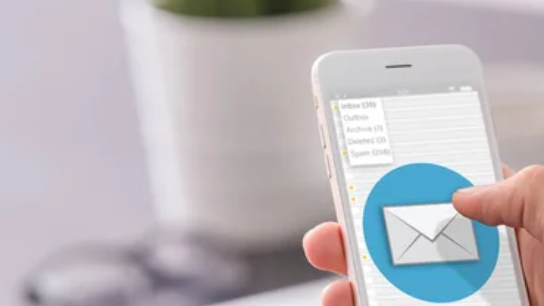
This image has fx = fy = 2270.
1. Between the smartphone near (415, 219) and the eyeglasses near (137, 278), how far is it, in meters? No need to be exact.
Around 0.30 m.
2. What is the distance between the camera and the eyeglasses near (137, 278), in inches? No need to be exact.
It's roughly 49 in from the lens.
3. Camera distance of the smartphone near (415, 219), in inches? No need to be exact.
The depth is 38 in.
